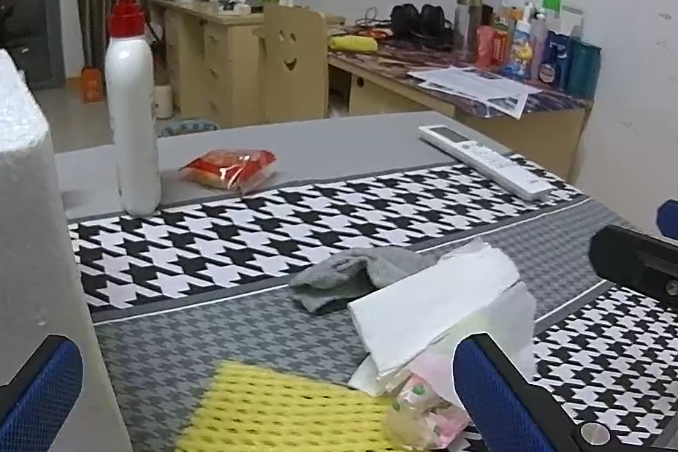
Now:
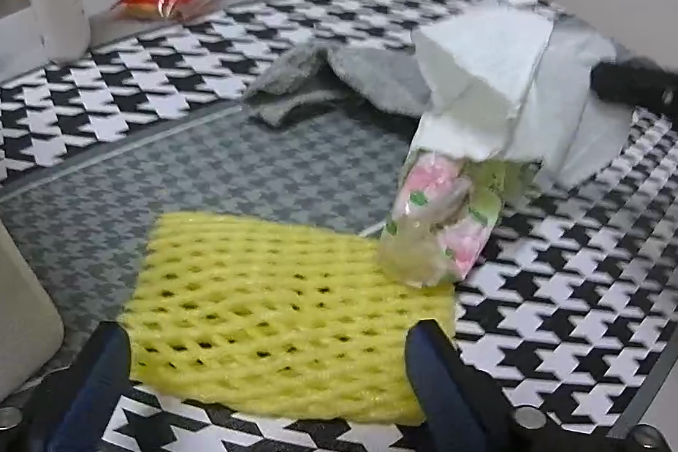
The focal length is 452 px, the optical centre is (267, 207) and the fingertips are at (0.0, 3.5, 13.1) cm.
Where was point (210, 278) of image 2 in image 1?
[251, 415]
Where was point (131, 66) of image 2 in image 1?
[194, 232]
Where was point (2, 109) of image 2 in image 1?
[80, 245]
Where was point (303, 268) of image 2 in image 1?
[323, 416]
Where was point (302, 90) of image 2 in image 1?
[339, 288]
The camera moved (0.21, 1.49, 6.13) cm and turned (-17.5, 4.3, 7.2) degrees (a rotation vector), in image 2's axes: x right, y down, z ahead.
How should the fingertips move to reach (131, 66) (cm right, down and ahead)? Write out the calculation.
Match in image 1: (194, 232)
Lens distortion: too large to triangulate
Depth by eye ~ 27.9 cm
Right of the camera ~ -8.9 cm
Down from the camera ~ -9.3 cm
From the fingertips = (right, down, depth) - fingertips = (-8.9, -9.3, 27.9) - (0.0, 3.5, 13.1) = (-8.9, -12.8, 14.8) cm
If I closed now, would that point be between the fingertips? no
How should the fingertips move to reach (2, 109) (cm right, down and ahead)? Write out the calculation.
Match in image 1: (80, 245)
Lens distortion: too large to triangulate
Depth by eye ~ 25.5 cm
Right of the camera ~ -17.4 cm
Down from the camera ~ -6.4 cm
From the fingertips = (right, down, depth) - fingertips = (-17.4, -6.4, 25.5) - (0.0, 3.5, 13.1) = (-17.4, -9.9, 12.4) cm
If I closed now, would that point be between the fingertips? no
